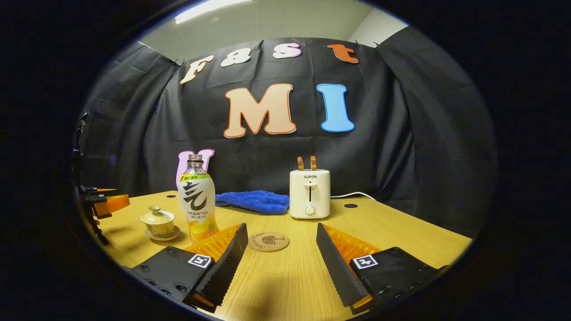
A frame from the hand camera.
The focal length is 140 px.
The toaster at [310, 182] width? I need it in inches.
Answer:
5.0 in
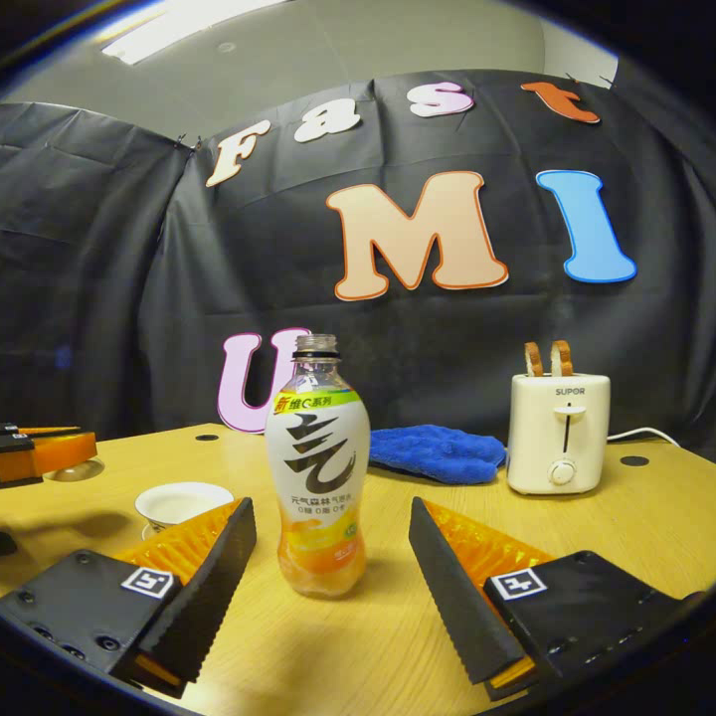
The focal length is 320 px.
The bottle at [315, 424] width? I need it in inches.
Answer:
2.3 in
